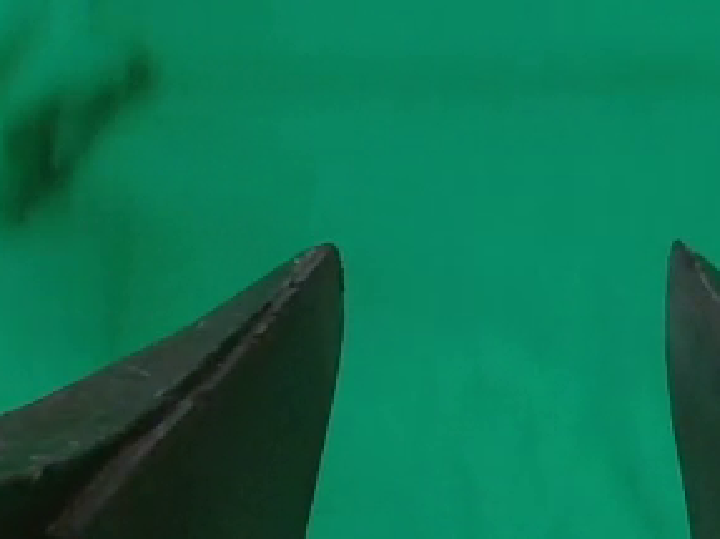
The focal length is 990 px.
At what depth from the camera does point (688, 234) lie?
0.942ft

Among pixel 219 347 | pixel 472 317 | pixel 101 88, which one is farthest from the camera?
pixel 101 88

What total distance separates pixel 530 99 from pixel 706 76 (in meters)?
0.059

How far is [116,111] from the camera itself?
42.6 cm

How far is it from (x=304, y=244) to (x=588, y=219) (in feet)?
0.386

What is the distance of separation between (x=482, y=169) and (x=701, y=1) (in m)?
0.092

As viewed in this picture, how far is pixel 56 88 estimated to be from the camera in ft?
1.451

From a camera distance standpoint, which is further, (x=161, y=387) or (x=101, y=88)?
(x=101, y=88)

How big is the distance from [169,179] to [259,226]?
0.164 ft

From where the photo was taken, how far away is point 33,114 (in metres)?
0.455

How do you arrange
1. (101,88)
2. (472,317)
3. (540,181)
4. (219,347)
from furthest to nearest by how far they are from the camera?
(101,88)
(472,317)
(540,181)
(219,347)

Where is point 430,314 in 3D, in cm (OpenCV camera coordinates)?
(2.5, 1.5, 35.1)

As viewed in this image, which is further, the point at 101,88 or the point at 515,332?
the point at 101,88

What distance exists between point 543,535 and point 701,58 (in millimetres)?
168

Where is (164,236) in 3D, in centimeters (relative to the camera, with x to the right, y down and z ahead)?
(-7.8, -1.4, 42.4)

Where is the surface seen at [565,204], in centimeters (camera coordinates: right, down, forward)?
(6.6, -2.1, 31.0)

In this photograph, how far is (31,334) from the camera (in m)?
0.487

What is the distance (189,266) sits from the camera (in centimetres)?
41.9

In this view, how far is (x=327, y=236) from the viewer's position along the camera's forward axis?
0.373 metres

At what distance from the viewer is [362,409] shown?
37.7cm

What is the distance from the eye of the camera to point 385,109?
0.346 meters

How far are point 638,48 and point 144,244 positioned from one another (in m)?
0.232

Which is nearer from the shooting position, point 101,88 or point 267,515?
point 267,515
